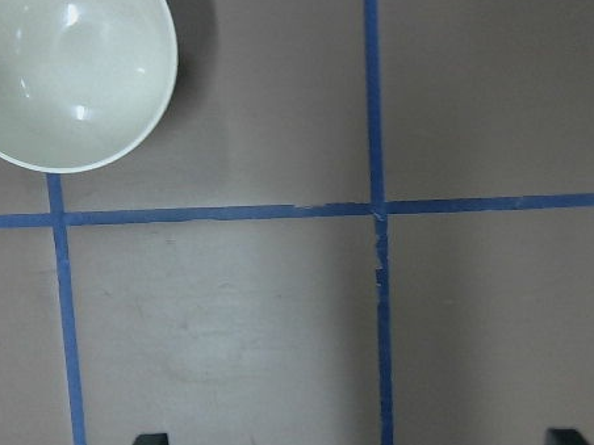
How far does point <164, 147> lie from the point of view of this shot?
A: 125cm
B: 45cm
C: 75cm
D: 27cm

B

What's the camera depth reading for point <296, 362>?
A: 97cm
B: 47cm

B

How much distance separates the camera from point <276, 370>?
A: 86cm
B: 47cm

B

camera to point <12, 240> distance pls
A: 46cm
B: 22cm

A

What is the distance between the camera and point <199, 126>?
A: 72cm
B: 45cm

B

